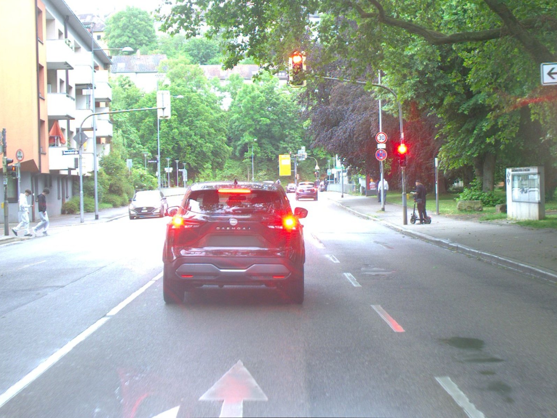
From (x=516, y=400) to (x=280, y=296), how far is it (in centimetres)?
615

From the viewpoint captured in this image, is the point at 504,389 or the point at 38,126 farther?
the point at 38,126

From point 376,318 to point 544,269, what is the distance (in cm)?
769

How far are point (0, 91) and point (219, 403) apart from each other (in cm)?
4985

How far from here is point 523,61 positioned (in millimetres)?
36211

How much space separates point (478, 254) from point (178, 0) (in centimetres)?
1082

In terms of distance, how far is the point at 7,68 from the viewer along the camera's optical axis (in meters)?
56.3

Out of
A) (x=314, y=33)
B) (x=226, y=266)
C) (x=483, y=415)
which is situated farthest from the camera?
(x=314, y=33)

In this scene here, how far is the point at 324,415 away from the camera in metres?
8.17

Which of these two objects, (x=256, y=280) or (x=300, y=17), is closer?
(x=256, y=280)

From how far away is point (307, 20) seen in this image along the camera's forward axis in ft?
113

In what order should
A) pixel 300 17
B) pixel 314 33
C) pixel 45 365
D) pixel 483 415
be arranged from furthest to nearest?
pixel 314 33 → pixel 300 17 → pixel 45 365 → pixel 483 415

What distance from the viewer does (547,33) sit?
32.9 m

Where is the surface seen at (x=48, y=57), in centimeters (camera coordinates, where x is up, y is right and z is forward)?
(730, -1121, 5803)

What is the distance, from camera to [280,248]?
14565mm

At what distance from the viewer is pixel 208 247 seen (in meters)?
14.5

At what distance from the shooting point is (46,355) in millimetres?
10898

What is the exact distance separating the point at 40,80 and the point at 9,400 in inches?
1939

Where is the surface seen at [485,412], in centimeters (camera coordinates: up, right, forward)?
(-139, 142, 819)

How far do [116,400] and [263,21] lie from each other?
87.3 ft

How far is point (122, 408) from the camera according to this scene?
27.3 ft

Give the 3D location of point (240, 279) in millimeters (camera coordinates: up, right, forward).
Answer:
(-857, -467, 14521)

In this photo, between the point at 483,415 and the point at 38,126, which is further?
the point at 38,126
